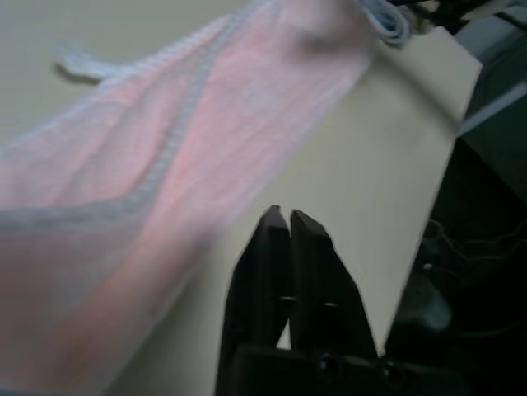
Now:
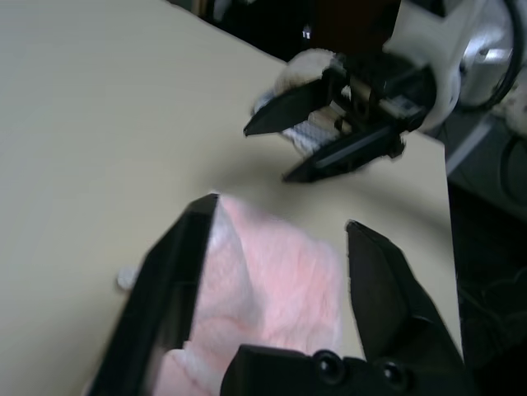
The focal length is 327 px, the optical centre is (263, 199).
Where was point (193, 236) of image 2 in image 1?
on the gripper
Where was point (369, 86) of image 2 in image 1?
out of view
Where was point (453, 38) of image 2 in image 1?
out of view
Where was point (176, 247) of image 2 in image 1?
on the gripper
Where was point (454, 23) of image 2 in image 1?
out of view
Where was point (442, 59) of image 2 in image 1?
out of view
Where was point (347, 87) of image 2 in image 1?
out of view
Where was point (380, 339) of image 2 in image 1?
on the gripper
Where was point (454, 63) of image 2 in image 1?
out of view
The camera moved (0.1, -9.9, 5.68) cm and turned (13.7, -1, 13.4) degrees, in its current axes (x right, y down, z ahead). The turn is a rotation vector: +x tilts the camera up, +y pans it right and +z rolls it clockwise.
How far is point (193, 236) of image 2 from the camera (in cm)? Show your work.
Same point in image 1: it moves with the camera, so can't triangulate
Depth by eye ≈ 9.4 cm
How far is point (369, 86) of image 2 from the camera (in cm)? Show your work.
Same point in image 1: out of view, so can't triangulate
Depth by eye ≈ 20.5 cm
